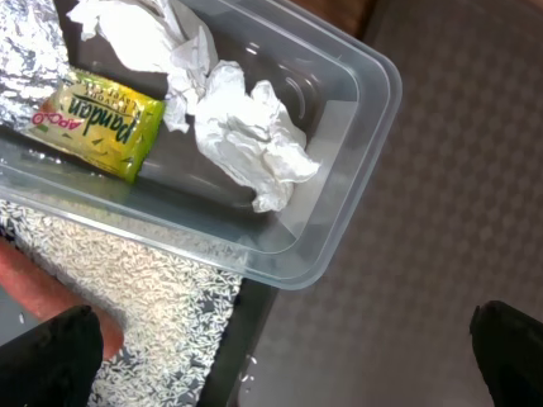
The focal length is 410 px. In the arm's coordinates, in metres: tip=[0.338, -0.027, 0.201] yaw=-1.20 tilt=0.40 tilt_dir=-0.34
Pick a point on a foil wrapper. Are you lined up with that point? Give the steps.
Foil wrapper: at (4, 66)
Where the gripper would land: (206, 182)
Error right in the image ≈ -0.118 m
Error up in the image ≈ 0.075 m
Image right, in the arm's axes = (cos(yaw), sin(yaw)) = (cos(-1.20), sin(-1.20)) = (0.362, -0.932)
Image up, in the arm's axes = (-sin(yaw), cos(yaw)) = (0.932, 0.362)
Move = error right × image right + error up × image up = -0.118 × (0.362, -0.932) + 0.075 × (0.932, 0.362) = (0.027, 0.137) m
Goal = tip + move = (0.338, -0.027) + (0.027, 0.137) = (0.365, 0.110) m
Distance to move = √(0.027² + 0.137²) = 0.140 m
Lined up (within 0.02 m)? 0.140 ≥ 0.02, so no
